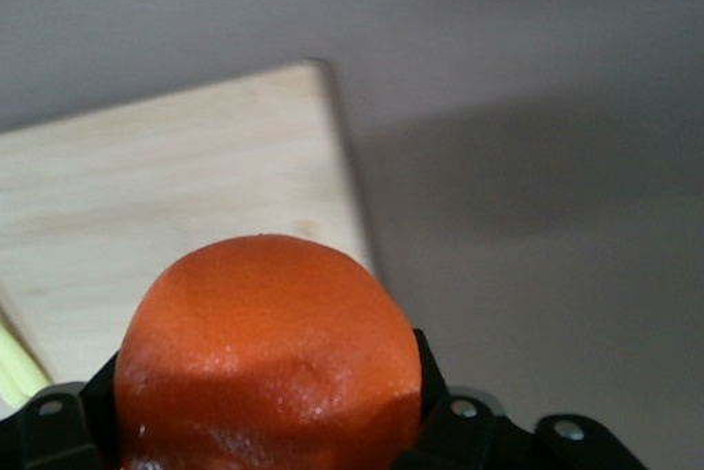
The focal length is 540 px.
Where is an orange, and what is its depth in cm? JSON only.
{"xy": [270, 370], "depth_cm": 11.2}
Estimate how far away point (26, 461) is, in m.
0.090
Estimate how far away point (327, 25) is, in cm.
26.4
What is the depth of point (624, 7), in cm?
23.7
